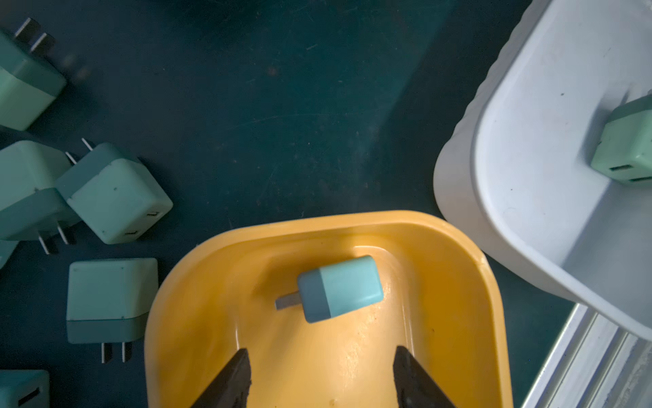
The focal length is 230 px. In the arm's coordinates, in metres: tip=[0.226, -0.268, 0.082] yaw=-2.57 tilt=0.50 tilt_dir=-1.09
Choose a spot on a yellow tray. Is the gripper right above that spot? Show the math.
Yellow tray: pixel (326, 360)
Spot straight below the gripper: (320, 319)
Gap right in the image ≈ 0.005 m
Gap up in the image ≈ -0.042 m
Image right, in the arm's axes = (cos(yaw), sin(yaw)) = (cos(-2.57), sin(-2.57)) = (-0.841, -0.541)
Image up, in the arm's axes = (-sin(yaw), cos(yaw)) = (0.541, -0.841)
Move = gap right · image right + gap up · image up = 0.005 · (-0.841, -0.541) + (-0.042) · (0.541, -0.841) = (-0.027, 0.033) m
Target = tip + move = (0.226, -0.268) + (-0.027, 0.033) = (0.199, -0.235) m
Distance to move = √((-0.027)² + 0.033²) = 0.043 m
Lined up (within 0.02 m)? 0.043 ≥ 0.02, so no
